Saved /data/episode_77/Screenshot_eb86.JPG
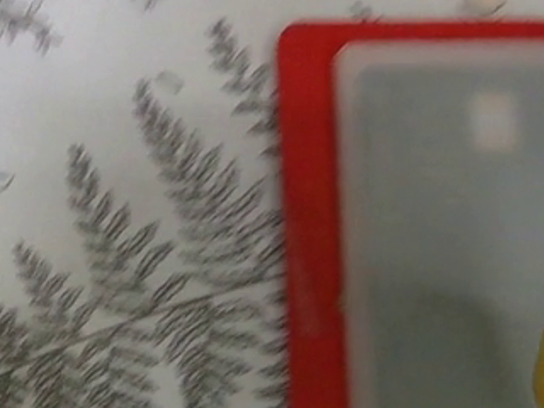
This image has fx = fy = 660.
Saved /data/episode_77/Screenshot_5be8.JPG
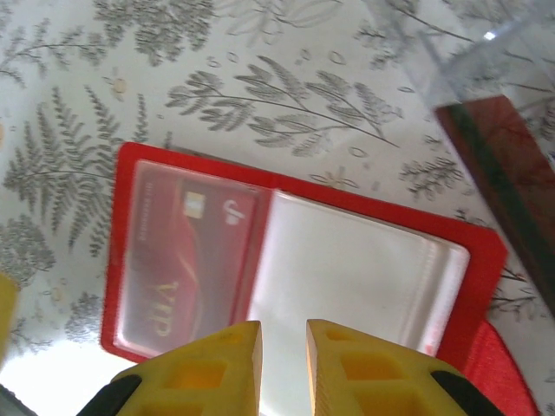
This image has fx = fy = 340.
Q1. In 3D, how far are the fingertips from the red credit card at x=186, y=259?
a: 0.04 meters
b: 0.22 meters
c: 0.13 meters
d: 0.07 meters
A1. d

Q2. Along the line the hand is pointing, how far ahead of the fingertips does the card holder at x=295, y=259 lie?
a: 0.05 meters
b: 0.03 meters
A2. a

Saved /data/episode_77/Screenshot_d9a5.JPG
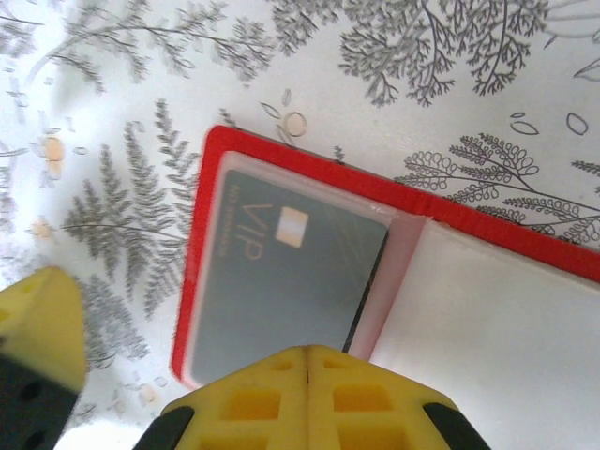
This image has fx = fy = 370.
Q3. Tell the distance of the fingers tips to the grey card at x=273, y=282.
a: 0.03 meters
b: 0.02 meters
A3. a

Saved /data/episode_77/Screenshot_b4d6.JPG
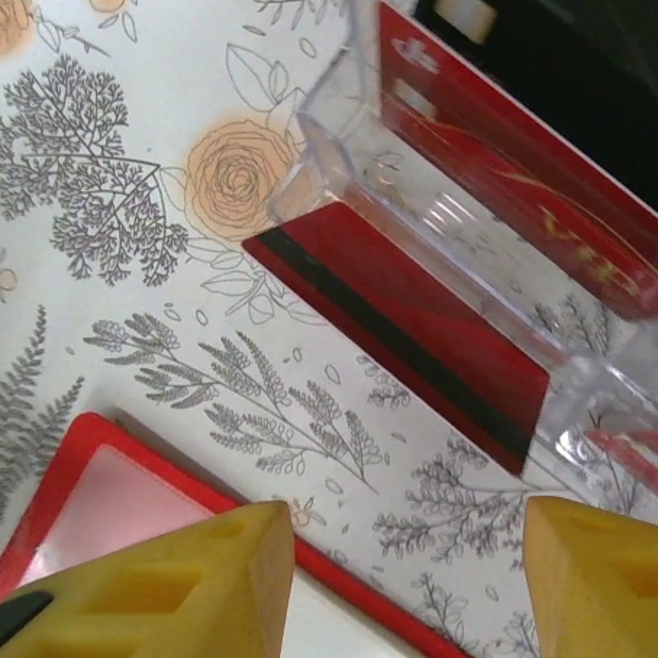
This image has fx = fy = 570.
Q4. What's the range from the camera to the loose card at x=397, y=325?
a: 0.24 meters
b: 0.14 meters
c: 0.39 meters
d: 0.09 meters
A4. b

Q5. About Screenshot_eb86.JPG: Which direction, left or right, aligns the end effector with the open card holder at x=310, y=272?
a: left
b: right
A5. b

